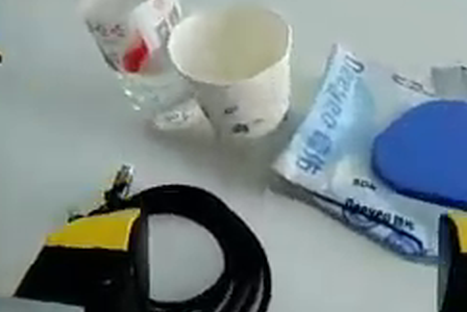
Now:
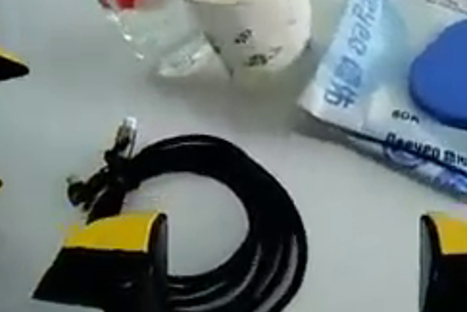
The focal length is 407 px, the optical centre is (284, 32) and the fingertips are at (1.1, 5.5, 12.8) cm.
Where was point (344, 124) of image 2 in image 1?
[311, 187]
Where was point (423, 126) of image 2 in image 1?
[379, 193]
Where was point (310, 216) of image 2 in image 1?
[276, 261]
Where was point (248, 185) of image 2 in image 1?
[226, 230]
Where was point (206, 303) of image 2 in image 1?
out of view
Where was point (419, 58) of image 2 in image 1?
[383, 134]
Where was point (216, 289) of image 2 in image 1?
out of view
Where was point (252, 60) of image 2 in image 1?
[237, 128]
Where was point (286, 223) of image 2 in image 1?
[256, 264]
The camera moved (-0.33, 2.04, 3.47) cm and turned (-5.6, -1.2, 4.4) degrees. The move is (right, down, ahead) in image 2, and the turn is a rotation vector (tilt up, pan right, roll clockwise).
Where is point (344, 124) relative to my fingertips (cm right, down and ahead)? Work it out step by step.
In image 1: (311, 187)
Lens distortion: too large to triangulate
Depth by eye ≈ 19.1 cm
Right of the camera = (x - centre x) · depth / focal length = (344 - 284) · 19.1 / 407 = 2.8 cm
Down from the camera = (y - centre y) · depth / focal length = (124 - 32) · 19.1 / 407 = 4.3 cm
From the fingertips = (right, down, depth) - fingertips = (2.8, 4.3, 19.1) - (1.1, 5.5, 12.8) = (1.7, -1.2, 6.3) cm
Would closing now pinch that exact spot? no
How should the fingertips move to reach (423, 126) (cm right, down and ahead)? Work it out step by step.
In image 1: (379, 193)
Lens distortion: significant, but it mostly cancels in the depth
Without the rotation = (379, 193) rotated by (5.6, 1.2, -4.4) degrees = (395, 142)
Disparity in x = 395 - 423 = -28 px
Pixels from centre = 395 - 284 = 111 px
Depth = (focal length · move right - pixels from centre · move ahead) / disparity = (407 · (-0.33) - 111 · 3.47) / (-28) = (-134.31 - 385.17) / (-28) = -519.48 / (-28) = 18.6 cm
Right of the camera ≈ 6.7 cm
Down from the camera ≈ 4.5 cm
From the fingertips = (right, down, depth) - fingertips = (6.7, 4.5, 18.6) - (1.1, 5.5, 12.8) = (5.6, -1.0, 5.8) cm
Would closing now pinch that exact spot? no
